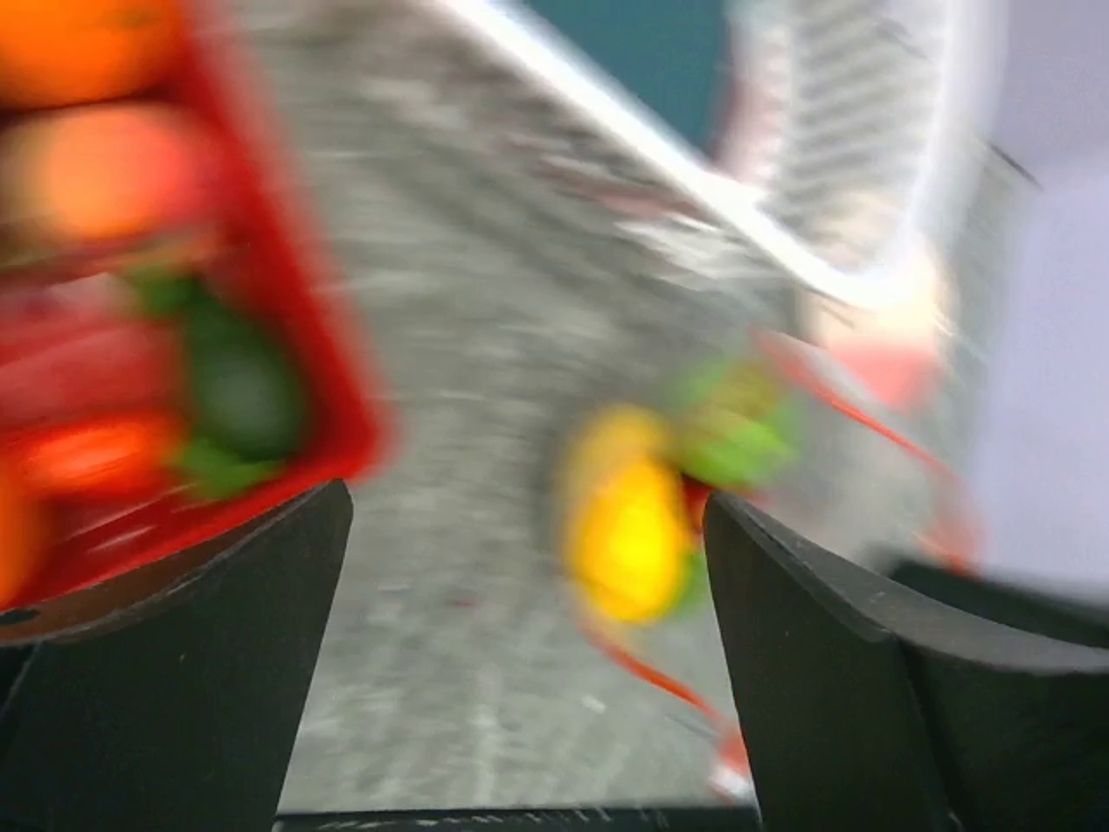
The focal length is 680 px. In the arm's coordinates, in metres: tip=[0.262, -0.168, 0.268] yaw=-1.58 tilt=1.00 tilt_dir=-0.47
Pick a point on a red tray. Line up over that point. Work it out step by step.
Red tray: at (283, 276)
Where the gripper would land: (299, 444)
Offset right in the image: about -0.009 m
Offset up in the image: about 0.075 m
Image right, in the arm's axes = (cos(yaw), sin(yaw)) = (cos(-1.58), sin(-1.58)) = (-0.009, -1.000)
Image up, in the arm's axes = (-sin(yaw), cos(yaw)) = (1.000, -0.009)
Move = offset right * image right + offset up * image up = -0.009 * (-0.009, -1.000) + 0.075 * (1.000, -0.009) = (0.075, 0.008) m
Target = tip + move = (0.262, -0.168) + (0.075, 0.008) = (0.337, -0.160) m
Distance to move = sqrt(0.075^2 + 0.008^2) = 0.075 m
Already lined up (within 0.02 m)? 0.075 >= 0.02, so no
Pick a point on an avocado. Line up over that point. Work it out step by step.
Avocado: at (248, 397)
Where the gripper would land: (299, 444)
Offset right in the image: about -0.022 m
Offset up in the image: about 0.021 m
Image right, in the arm's axes = (cos(yaw), sin(yaw)) = (cos(-1.58), sin(-1.58)) = (-0.009, -1.000)
Image up, in the arm's axes = (-sin(yaw), cos(yaw)) = (1.000, -0.009)
Move = offset right * image right + offset up * image up = -0.022 * (-0.009, -1.000) + 0.021 * (1.000, -0.009) = (0.021, 0.022) m
Target = tip + move = (0.262, -0.168) + (0.021, 0.022) = (0.283, -0.146) m
Distance to move = sqrt(0.021^2 + 0.022^2) = 0.030 m
Already lined up (within 0.02 m)? 0.030 >= 0.02, so no
